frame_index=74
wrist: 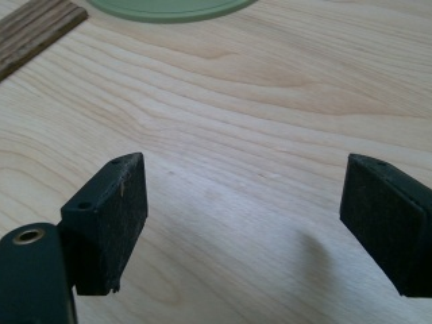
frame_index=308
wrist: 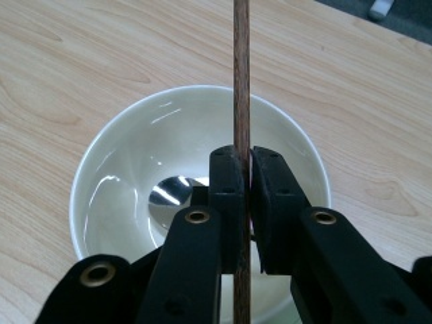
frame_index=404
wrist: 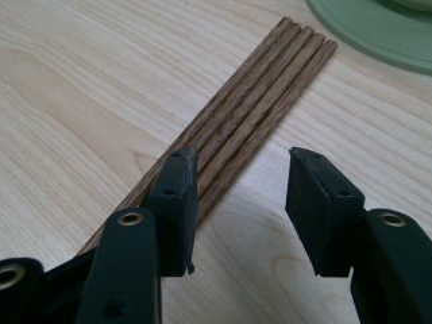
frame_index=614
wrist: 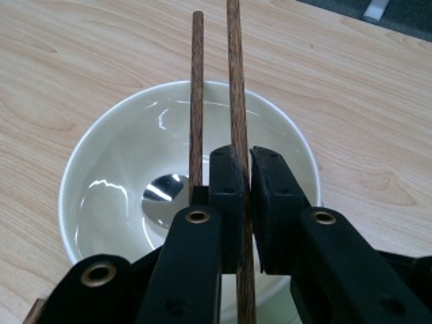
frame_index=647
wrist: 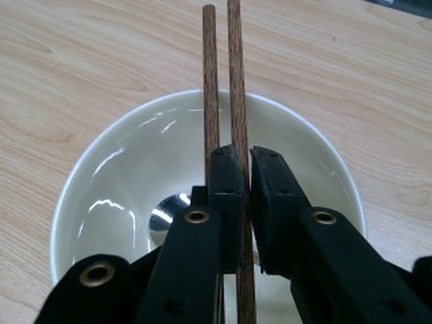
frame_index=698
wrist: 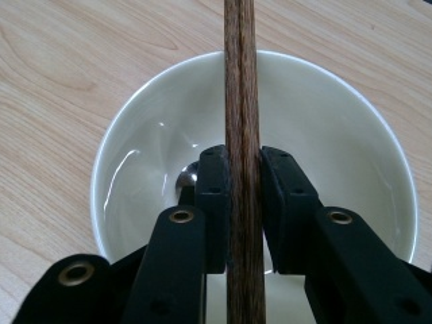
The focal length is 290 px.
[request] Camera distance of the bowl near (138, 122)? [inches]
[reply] 5 inches
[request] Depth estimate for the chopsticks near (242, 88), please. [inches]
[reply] 4 inches
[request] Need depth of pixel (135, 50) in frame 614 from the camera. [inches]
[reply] 11 inches
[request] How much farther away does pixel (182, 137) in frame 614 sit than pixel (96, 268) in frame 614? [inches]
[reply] 5 inches
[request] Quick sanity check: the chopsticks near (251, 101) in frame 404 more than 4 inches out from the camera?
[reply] yes
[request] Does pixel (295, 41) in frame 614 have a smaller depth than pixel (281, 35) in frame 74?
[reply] no
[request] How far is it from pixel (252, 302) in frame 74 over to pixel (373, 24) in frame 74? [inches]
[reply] 8 inches
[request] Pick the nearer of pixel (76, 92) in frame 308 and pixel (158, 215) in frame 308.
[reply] pixel (158, 215) in frame 308
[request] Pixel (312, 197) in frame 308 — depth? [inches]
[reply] 6 inches
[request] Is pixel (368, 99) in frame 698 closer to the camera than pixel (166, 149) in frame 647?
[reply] no
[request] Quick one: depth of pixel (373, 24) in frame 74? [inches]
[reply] 8 inches
